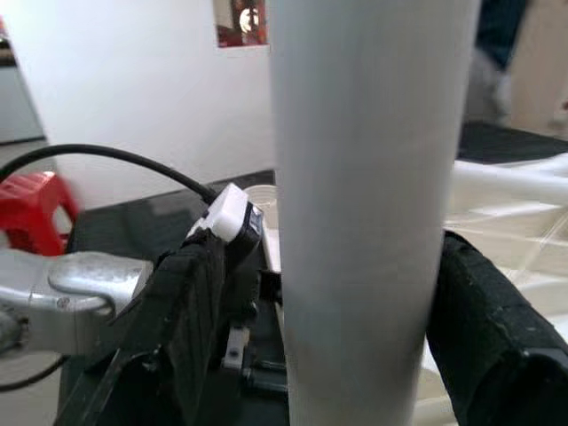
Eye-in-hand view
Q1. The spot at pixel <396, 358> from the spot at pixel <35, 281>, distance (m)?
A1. 0.214 m

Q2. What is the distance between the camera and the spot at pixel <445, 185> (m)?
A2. 0.064 m

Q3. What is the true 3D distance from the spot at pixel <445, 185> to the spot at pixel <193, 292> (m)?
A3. 0.053 m

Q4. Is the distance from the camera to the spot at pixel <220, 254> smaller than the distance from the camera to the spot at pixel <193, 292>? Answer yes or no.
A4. No

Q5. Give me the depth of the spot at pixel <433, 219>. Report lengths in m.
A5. 0.064 m

